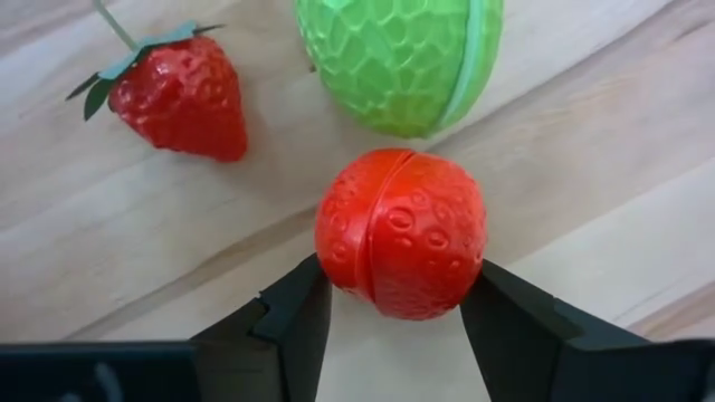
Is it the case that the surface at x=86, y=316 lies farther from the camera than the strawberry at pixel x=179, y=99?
yes
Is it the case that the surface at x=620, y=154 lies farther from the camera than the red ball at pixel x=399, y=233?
yes
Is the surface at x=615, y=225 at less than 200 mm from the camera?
yes
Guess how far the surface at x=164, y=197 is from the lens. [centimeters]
Its depth is about 11.4 cm.
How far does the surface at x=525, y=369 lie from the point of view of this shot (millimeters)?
Looks like 68 mm.
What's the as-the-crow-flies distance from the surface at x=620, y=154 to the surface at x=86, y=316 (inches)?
Roughly 7.4 in in a straight line.
